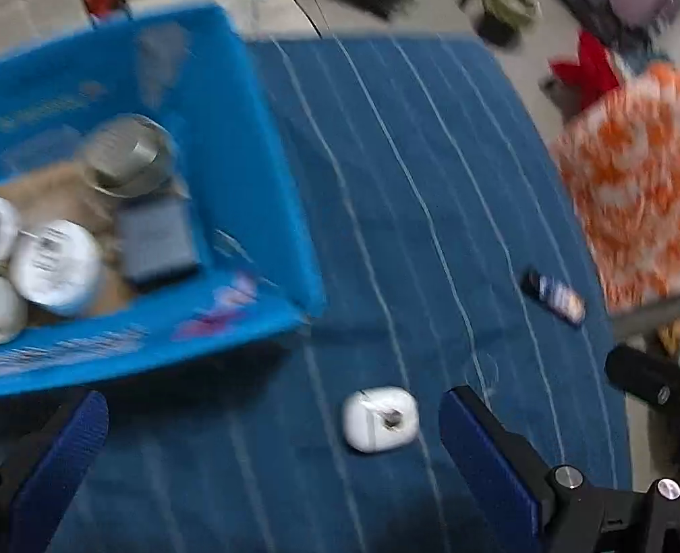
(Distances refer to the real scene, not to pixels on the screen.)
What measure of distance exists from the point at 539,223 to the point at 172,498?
1.413 ft

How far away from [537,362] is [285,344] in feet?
0.79

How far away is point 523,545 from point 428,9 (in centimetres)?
203.2

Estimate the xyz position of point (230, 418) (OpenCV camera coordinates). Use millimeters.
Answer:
(-80, 108, 291)

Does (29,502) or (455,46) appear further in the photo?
(455,46)

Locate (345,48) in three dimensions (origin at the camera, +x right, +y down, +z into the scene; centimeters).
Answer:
(1.5, -26.0, 42.4)

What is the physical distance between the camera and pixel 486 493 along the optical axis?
8.6 cm

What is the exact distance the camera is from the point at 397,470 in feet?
1.00

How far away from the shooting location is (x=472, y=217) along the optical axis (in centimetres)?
39.0

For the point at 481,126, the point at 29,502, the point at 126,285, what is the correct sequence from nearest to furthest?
the point at 29,502, the point at 126,285, the point at 481,126

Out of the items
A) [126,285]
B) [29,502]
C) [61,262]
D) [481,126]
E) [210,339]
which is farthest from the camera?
[481,126]

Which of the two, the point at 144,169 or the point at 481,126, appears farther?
the point at 481,126

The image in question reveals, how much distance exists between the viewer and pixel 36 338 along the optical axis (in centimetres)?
25.2

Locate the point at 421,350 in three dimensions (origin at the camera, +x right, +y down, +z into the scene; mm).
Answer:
(70, 61, 340)

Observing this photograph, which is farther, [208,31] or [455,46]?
[455,46]

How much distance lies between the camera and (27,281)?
24.8 cm

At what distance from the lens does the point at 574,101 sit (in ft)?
5.27

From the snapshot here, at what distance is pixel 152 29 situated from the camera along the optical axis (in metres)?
0.26

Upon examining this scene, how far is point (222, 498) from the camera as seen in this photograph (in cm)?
27.1

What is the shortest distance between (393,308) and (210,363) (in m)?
0.16

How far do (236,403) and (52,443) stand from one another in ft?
0.77

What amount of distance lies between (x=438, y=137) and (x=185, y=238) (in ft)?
0.91

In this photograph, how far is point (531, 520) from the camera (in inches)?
2.62
